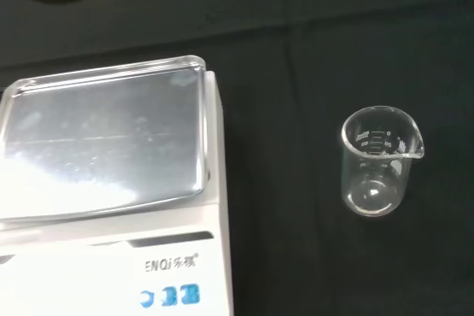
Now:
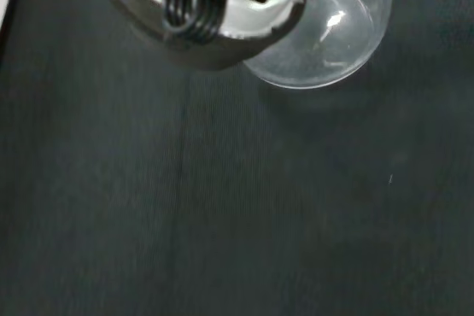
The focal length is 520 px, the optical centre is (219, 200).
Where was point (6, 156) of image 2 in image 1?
[242, 234]
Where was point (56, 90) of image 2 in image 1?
[256, 205]
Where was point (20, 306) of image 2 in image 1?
[268, 292]
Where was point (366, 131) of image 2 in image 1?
[394, 219]
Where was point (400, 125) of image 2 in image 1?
[407, 216]
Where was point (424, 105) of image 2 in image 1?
[415, 209]
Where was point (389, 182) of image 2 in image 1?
[407, 238]
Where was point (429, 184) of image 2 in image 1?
[421, 238]
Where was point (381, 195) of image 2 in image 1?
[404, 243]
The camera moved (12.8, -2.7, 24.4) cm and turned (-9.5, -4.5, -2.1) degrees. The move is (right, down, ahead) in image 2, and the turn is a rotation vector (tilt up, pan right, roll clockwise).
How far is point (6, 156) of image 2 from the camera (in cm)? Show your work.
Same point in image 1: (242, 234)
Lens distortion: small
With the camera's turn undone = (242, 234) rotated by (9.5, 4.5, 2.1) degrees = (284, 149)
Shift in x = 284 − 6 = 278 px
Pixels from centre = 284 − 219 = 65 px
Depth = (focal length × move right − pixels from centre × move ahead) ÷ shift = (520 × 12.8 − 65 × 24.4) ÷ 278 = (6656 − 1586) ÷ 278 = 5070 ÷ 278 = 18.2 cm
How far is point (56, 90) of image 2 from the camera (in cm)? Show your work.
Same point in image 1: (256, 205)
Lens distortion: small
With the camera's turn undone = (256, 205) rotated by (9.5, 4.5, 2.1) degrees = (300, 120)
Shift in x = 300 − 56 = 244 px
Pixels from centre = 300 − 219 = 81 px
Depth = (focal length × move right − pixels from centre × move ahead) ÷ shift = (520 × 12.8 − 81 × 24.4) ÷ 244 = (6656 − 1976.4) ÷ 244 = 4679.6 ÷ 244 = 19.2 cm
